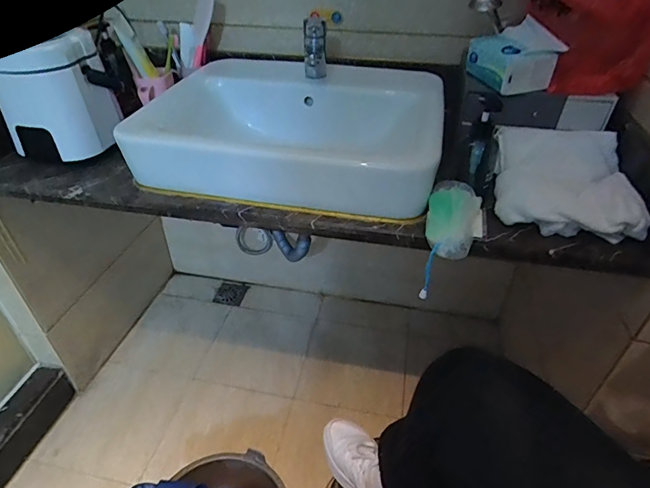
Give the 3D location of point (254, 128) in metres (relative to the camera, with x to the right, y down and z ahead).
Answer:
(-0.150, -0.245, 0.896)

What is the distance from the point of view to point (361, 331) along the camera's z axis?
53.31 inches

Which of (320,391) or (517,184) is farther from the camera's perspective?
(320,391)

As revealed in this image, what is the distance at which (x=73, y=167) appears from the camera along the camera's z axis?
79.4 cm

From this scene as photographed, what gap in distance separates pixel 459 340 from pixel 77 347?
111.0cm

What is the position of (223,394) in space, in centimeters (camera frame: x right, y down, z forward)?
(-28.0, 41.7, 116.8)

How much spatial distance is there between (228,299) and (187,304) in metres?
0.13

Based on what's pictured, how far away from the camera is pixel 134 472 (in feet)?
3.28

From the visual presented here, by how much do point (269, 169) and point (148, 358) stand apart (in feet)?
2.64

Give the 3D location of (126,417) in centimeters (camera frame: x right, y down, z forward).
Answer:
(-52.5, 45.7, 111.0)

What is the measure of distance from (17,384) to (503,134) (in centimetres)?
124.7

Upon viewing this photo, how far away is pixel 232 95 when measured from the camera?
880mm

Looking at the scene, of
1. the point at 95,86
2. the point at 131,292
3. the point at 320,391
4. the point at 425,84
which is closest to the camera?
the point at 95,86

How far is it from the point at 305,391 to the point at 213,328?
37.3cm

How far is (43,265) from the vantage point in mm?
1012

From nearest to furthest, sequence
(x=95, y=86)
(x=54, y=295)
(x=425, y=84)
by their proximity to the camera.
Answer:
1. (x=95, y=86)
2. (x=425, y=84)
3. (x=54, y=295)

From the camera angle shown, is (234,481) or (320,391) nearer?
(234,481)

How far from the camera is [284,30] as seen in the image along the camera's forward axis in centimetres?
102.3

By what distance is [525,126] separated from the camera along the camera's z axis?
0.78 m

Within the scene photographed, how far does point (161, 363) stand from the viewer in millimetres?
1240

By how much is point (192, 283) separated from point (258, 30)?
86.3cm

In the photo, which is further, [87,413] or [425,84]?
[87,413]

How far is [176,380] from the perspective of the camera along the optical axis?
120.1 centimetres
